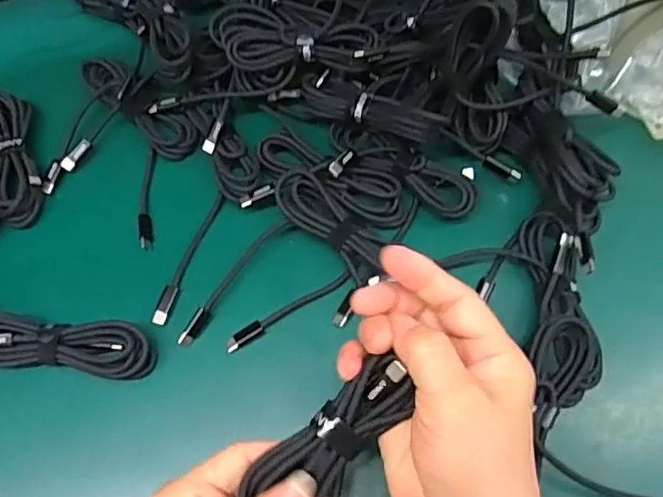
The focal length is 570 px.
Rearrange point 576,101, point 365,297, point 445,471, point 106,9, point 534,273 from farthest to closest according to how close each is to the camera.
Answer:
1. point 106,9
2. point 576,101
3. point 534,273
4. point 365,297
5. point 445,471

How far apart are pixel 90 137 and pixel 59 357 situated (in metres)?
0.17

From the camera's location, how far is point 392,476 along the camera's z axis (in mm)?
256

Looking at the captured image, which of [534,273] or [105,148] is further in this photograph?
[105,148]

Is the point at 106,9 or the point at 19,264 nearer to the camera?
the point at 19,264

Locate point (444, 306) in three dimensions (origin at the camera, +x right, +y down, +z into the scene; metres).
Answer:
(0.052, 0.027, 0.263)

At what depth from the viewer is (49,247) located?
0.40m

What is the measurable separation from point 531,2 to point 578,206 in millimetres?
178

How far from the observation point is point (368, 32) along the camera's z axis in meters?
0.40

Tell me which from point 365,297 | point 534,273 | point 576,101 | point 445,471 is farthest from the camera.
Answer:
point 576,101

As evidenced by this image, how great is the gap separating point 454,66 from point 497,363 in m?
0.20

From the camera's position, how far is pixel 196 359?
368mm

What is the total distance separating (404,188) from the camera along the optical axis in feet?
1.28

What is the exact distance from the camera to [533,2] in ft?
1.41

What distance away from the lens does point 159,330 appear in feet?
1.20

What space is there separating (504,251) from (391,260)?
140 millimetres

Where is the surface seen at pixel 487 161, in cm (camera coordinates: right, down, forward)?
(10.7, -6.0, 39.0)

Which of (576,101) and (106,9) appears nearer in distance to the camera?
(576,101)

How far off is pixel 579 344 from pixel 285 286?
0.18 m

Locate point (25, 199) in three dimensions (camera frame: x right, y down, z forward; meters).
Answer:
(-0.217, -0.034, 0.395)

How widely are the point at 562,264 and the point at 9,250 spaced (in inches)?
14.76

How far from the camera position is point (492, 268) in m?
0.37

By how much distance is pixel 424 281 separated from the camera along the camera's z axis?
0.26m
